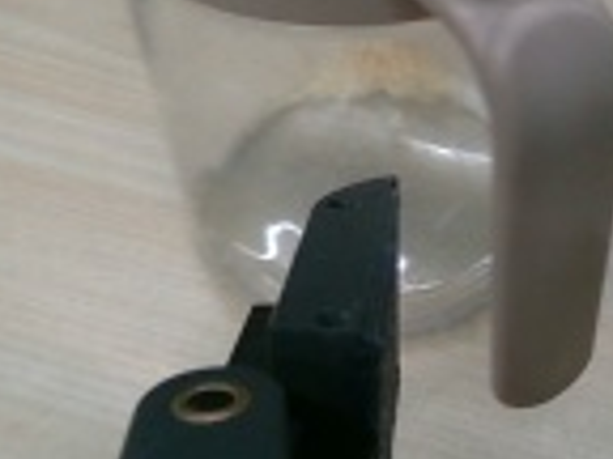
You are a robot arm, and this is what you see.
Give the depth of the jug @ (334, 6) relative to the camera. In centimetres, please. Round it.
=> Roughly 13 cm from the viewpoint.
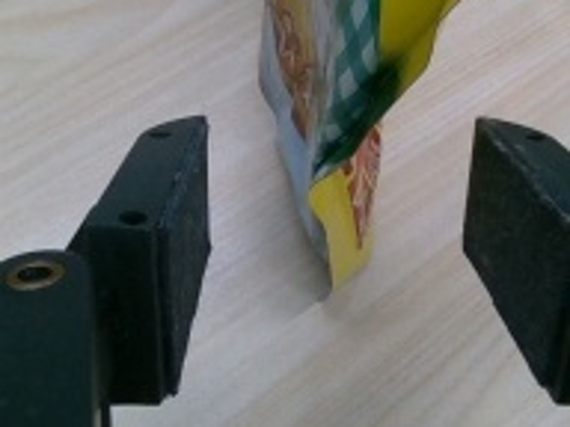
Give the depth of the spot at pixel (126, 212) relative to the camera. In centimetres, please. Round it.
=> Roughly 8 cm from the viewpoint.
